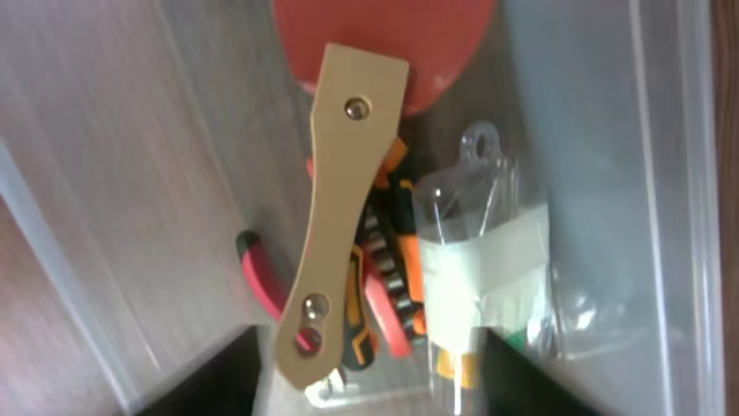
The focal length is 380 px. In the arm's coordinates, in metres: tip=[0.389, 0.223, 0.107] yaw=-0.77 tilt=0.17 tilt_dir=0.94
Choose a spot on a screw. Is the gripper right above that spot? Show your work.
Screw: pixel (358, 108)
Going straight down, the gripper lands at: (371, 232)
Offset right in the picture ≈ -0.005 m
Offset up in the picture ≈ 0.057 m
Picture right, in the arm's axes = (cos(yaw), sin(yaw)) = (cos(-0.77), sin(-0.77)) = (0.718, -0.696)
Picture up, in the arm's axes = (-sin(yaw), cos(yaw)) = (0.696, 0.718)
Move = offset right × picture right + offset up × picture up = -0.005 × (0.718, -0.696) + 0.057 × (0.696, 0.718) = (0.036, 0.044) m
New position = tip + move = (0.389, 0.223) + (0.036, 0.044) = (0.425, 0.267) m
Distance to move = √(0.036² + 0.044²) = 0.057 m
Lined up (within 0.02 m)? 0.057 ≥ 0.02, so no
